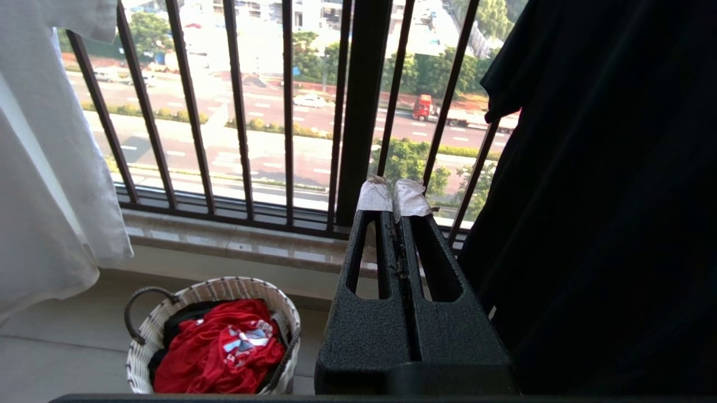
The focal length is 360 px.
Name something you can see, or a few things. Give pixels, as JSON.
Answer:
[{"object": "laundry basket", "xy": [215, 289]}]

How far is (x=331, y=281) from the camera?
48.99 inches
